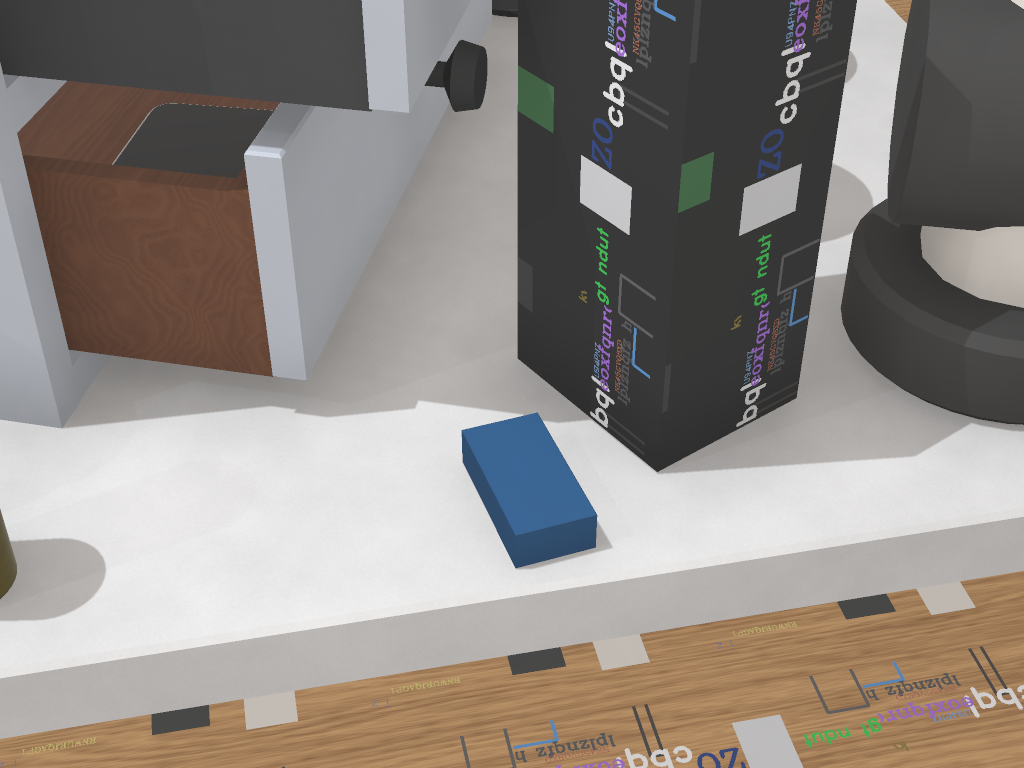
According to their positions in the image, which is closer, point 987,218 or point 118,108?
point 987,218

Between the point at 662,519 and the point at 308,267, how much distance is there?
14.1 centimetres

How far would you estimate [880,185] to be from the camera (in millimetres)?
630

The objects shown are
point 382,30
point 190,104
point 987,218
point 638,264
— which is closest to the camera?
point 382,30

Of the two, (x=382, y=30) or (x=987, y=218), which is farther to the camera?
(x=987, y=218)

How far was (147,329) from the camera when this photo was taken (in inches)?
19.80

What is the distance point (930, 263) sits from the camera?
52.0cm

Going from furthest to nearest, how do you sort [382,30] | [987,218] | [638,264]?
[987,218]
[638,264]
[382,30]

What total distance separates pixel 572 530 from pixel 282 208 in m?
0.134

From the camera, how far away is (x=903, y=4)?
2259 mm

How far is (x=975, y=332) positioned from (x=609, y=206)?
13.5cm

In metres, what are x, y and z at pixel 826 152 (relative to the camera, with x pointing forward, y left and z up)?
(0.454, -0.096, 0.071)

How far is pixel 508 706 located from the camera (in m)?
1.207

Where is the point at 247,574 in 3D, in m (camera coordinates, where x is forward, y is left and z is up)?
(0.452, 0.081, -0.058)

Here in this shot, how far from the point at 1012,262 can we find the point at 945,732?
78.4cm

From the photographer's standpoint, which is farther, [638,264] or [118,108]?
[118,108]

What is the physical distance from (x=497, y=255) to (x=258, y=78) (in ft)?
0.573

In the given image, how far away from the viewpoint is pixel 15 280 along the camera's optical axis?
0.469 m

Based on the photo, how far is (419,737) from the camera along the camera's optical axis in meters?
1.182

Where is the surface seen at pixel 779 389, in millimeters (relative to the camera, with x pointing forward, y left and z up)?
(507, -92, -2)

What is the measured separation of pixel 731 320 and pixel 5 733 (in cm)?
25.4

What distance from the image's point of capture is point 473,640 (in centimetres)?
45.6

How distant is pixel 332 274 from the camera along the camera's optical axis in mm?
513
